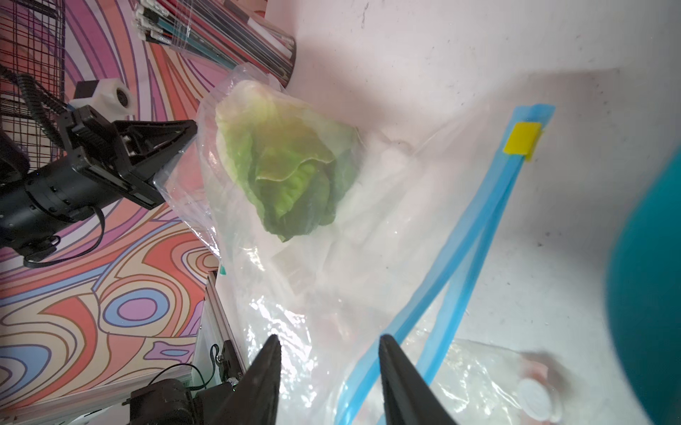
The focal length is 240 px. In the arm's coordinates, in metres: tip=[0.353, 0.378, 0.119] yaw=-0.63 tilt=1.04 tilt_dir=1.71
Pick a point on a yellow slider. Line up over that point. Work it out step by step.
Yellow slider: at (521, 141)
Going straight down, the gripper lands at: (445, 315)
Error right in the picture ≈ 0.056 m
Error up in the picture ≈ 0.088 m
Picture right, in the arm's axes = (cos(yaw), sin(yaw)) = (cos(-0.63), sin(-0.63)) = (0.808, -0.589)
Picture up, in the arm's axes = (-sin(yaw), cos(yaw)) = (0.589, 0.808)
Move = error right × picture right + error up × picture up = 0.056 × (0.808, -0.589) + 0.088 × (0.589, 0.808) = (0.097, 0.038) m
New position = tip + move = (0.353, 0.378) + (0.097, 0.038) = (0.450, 0.416) m
Distance to move = √(0.097² + 0.038²) = 0.104 m
Lined up to begin with (within 0.02 m)? 0.104 ≥ 0.02, so no
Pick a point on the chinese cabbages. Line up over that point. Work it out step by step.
Chinese cabbages: at (288, 165)
Going straight down, the gripper lands at: (445, 315)
Error right in the picture ≈ -0.078 m
Error up in the picture ≈ 0.102 m
Picture right, in the arm's axes = (cos(yaw), sin(yaw)) = (cos(-0.63), sin(-0.63)) = (0.808, -0.589)
Picture up, in the arm's axes = (-sin(yaw), cos(yaw)) = (0.589, 0.808)
Move = error right × picture right + error up × picture up = -0.078 × (0.808, -0.589) + 0.102 × (0.589, 0.808) = (-0.003, 0.128) m
New position = tip + move = (0.353, 0.378) + (-0.003, 0.128) = (0.350, 0.506) m
Distance to move = √((-0.003)² + 0.128²) = 0.128 m
Lined up to begin with (within 0.02 m)? 0.128 ≥ 0.02, so no
